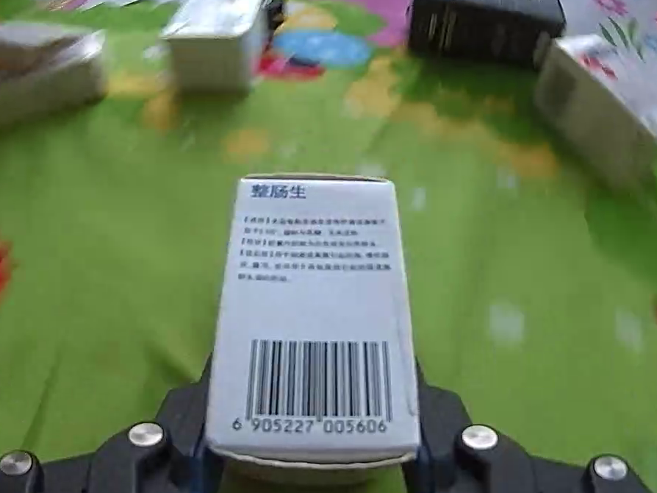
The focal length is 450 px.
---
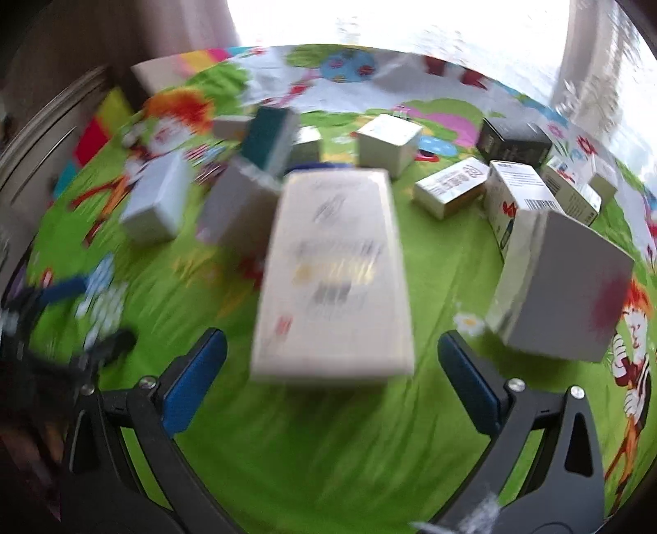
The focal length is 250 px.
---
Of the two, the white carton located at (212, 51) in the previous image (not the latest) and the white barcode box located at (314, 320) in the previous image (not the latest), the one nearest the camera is the white barcode box.
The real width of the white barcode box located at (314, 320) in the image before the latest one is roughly 0.039 metres.
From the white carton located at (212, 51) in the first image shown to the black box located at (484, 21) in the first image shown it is 0.138 metres.
